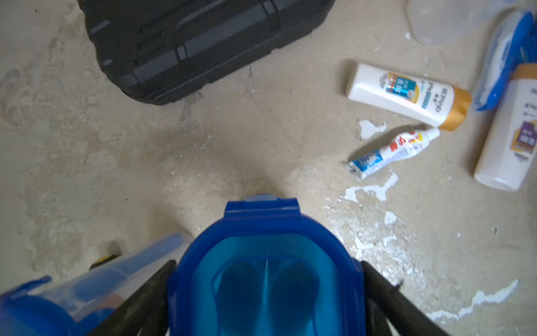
- How long is the bottle at column 431, row 102? Use millimeters.
- 121 mm.
